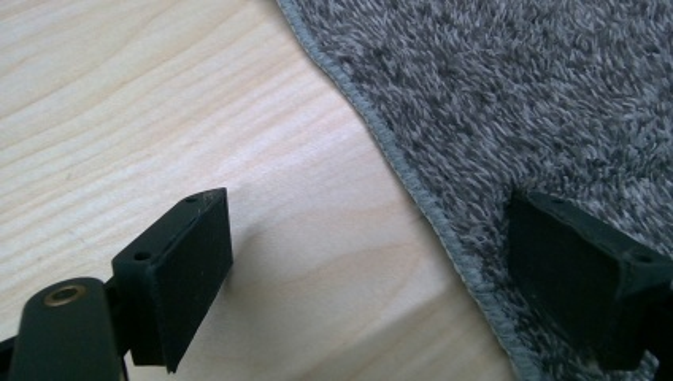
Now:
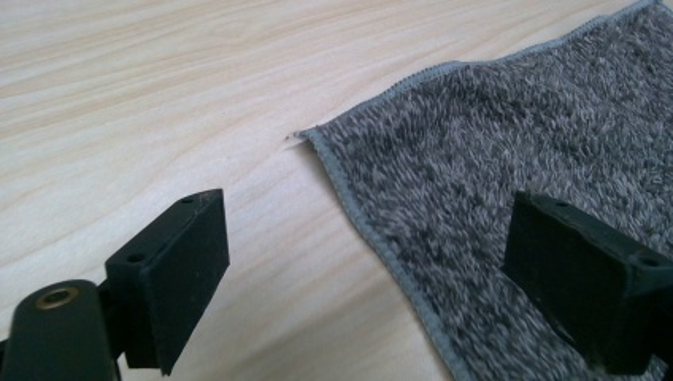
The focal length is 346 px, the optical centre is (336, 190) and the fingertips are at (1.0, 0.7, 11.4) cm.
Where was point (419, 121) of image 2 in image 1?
out of view
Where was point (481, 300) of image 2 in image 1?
[442, 113]
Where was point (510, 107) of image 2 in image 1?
out of view
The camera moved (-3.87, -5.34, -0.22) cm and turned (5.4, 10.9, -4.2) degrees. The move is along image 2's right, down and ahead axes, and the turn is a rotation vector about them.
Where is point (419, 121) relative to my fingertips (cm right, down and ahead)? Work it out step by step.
In image 1: out of view, so can't triangulate
Estimated depth ~ 14.7 cm
Right of the camera = (x - centre x) * depth / focal length = (419 - 336) * 14.7 / 346 = 3.5 cm
Down from the camera = (y - centre y) * depth / focal length = (121 - 190) * 14.7 / 346 = -2.9 cm
Offset = (right, down, depth) - fingertips = (3.5, -2.9, 14.7) - (1.0, 0.7, 11.4) = (2.5, -3.6, 3.3) cm
Between the fingers? no
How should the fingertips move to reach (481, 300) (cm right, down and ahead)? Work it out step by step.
In image 1: (442, 113)
Lens distortion: small
Corrected for the turn = (442, 113) rotated by (-5.4, -10.9, 4.2) degrees = (376, 154)
Disparity in y = 154 - 300 = -146 px
Pixels from centre = 154 - 190 = -36 px
Depth = (focal length * move down - pixels from centre * move ahead) / disparity = (346 * (-5.34) - (-36) * (-0.22)) / (-146) = (-1847.64 - 7.92) / (-146) = -1855.56 / (-146) = 12.7 cm
Right of the camera = (x - centre x) * depth / focal length = (481 - 336) * 12.7 / 346 = 5.3 cm
Down from the camera = (y - centre y) * depth / focal length = (300 - 190) * 12.7 / 346 = 4.0 cm
Offset = (right, down, depth) - fingertips = (5.3, 4.0, 12.7) - (1.0, 0.7, 11.4) = (4.3, 3.3, 1.3) cm
Between the fingers? no
